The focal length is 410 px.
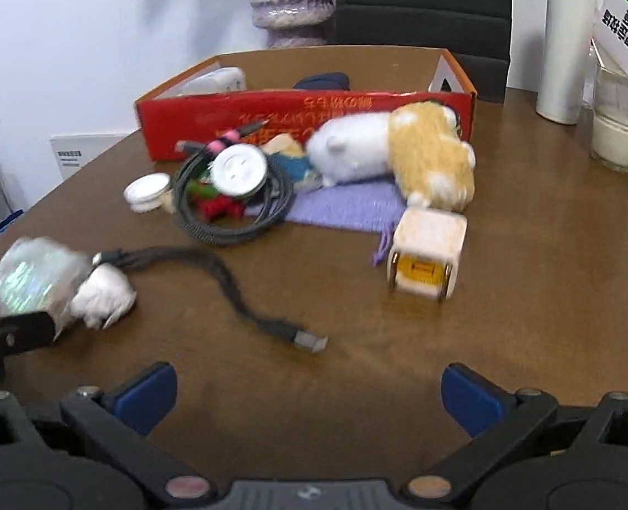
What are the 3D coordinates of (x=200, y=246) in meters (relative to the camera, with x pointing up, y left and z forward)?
(0.007, 0.081, 0.287)

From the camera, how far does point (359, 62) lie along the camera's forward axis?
1.690ft

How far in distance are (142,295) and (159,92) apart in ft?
0.875

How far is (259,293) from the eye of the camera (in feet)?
0.801

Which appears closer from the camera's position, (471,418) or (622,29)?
(471,418)

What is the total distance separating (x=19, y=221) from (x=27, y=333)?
0.892ft

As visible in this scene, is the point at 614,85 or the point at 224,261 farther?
the point at 614,85

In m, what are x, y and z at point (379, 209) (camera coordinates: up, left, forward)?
(0.034, -0.048, 0.297)

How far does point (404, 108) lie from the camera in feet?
0.991

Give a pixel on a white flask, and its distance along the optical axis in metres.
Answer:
(564, 36), 0.384 metres

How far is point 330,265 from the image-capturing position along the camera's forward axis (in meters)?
0.261

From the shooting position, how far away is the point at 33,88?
3.228 feet

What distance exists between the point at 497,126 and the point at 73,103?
108.1 centimetres

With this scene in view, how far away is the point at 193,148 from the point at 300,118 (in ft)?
0.326

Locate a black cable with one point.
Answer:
[220,277]

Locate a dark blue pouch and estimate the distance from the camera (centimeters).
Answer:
(323, 81), 46.9 centimeters

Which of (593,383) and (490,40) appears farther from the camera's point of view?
(490,40)

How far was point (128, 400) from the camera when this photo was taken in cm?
9.5

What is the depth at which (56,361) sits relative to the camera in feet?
0.686

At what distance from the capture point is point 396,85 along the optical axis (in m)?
0.524
